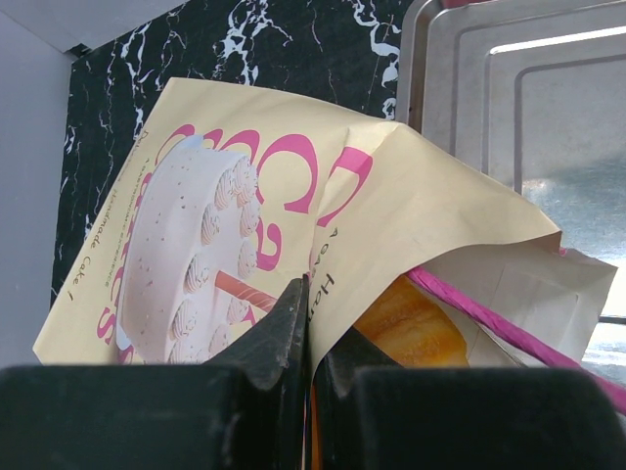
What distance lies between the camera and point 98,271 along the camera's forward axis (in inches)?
10.41

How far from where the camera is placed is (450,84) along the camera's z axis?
12.71 inches

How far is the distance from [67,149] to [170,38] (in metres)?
0.179

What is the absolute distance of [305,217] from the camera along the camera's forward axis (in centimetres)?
15.0

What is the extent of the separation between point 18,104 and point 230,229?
478 mm

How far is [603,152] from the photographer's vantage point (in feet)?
0.879

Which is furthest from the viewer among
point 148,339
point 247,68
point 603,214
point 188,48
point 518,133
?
point 188,48

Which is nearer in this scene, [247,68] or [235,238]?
[235,238]

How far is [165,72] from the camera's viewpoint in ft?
1.528

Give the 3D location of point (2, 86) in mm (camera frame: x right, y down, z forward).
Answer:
(-361, -172, 488)

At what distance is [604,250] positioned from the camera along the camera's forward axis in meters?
0.252

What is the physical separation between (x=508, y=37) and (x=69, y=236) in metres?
0.458

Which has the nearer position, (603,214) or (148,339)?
(148,339)

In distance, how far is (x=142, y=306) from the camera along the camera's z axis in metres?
0.209

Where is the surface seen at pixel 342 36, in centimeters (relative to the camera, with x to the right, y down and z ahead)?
(2.7, -17.8, 37.9)

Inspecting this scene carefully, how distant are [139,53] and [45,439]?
550mm

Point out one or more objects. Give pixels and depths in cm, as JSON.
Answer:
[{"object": "paper bag", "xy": [397, 196], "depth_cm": 11.9}]

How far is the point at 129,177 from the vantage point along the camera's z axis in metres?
0.264
